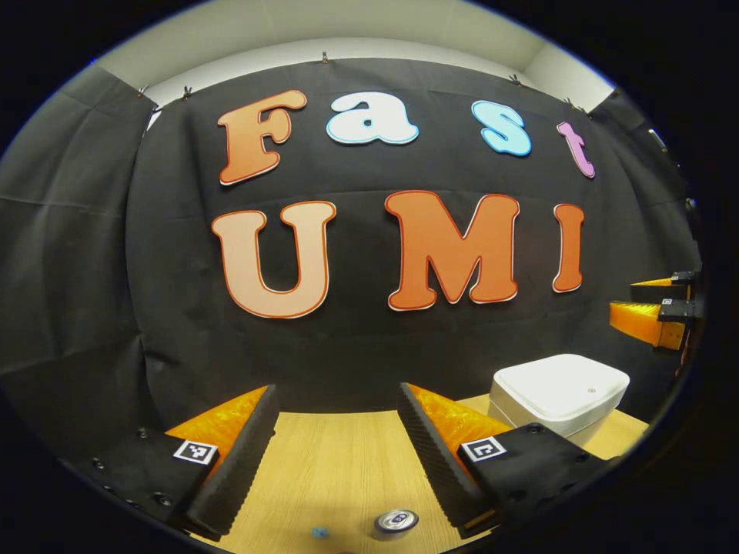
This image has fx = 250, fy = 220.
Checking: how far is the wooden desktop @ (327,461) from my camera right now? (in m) around 0.393 m
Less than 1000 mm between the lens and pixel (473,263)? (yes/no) yes
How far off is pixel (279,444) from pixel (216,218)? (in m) around 0.676 m
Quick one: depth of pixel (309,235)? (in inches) around 21.7 in
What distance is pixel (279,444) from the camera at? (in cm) around 44.4 cm
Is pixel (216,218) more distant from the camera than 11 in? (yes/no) yes
